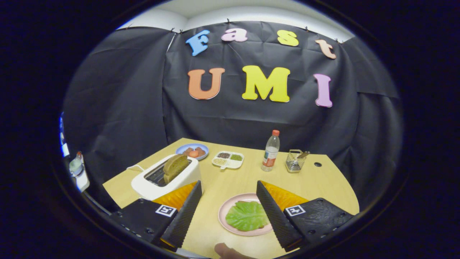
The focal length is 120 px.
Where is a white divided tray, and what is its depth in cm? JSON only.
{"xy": [227, 163], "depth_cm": 57.3}
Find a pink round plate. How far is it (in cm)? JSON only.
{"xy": [246, 197], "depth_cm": 33.7}
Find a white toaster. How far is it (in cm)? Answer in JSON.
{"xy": [149, 184], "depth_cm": 18.7}
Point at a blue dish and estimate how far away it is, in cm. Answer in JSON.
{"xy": [195, 145], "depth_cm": 73.2}
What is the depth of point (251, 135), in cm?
89.0
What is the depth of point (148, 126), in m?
0.765
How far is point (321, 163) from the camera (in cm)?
53.7
